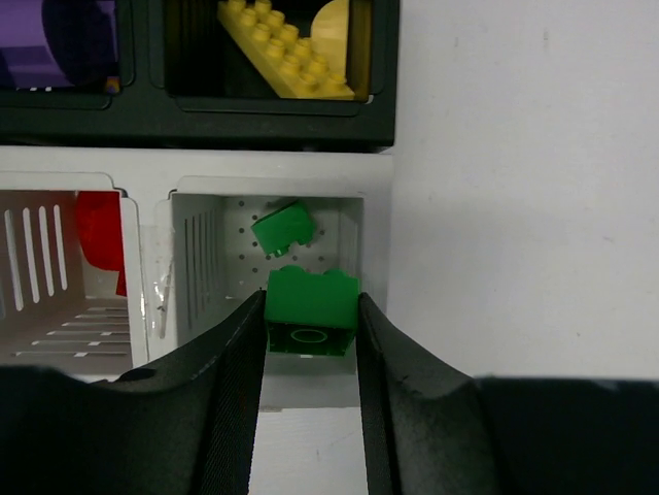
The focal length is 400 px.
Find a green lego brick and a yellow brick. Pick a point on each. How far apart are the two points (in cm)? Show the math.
Green lego brick: at (286, 226), depth: about 22.9 cm
Yellow brick: at (296, 71), depth: about 19.0 cm
Difference in the image plane: about 7.1 cm
Depth difference = 22.9 - 19.0 = 3.9 cm
Total distance = sqrt(difference in the image plane^2 + depth difference^2) = sqrt(7.1^2 + 3.9^2) = 8.1 cm
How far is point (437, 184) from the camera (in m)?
0.290
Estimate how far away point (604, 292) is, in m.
0.312
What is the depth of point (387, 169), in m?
0.157
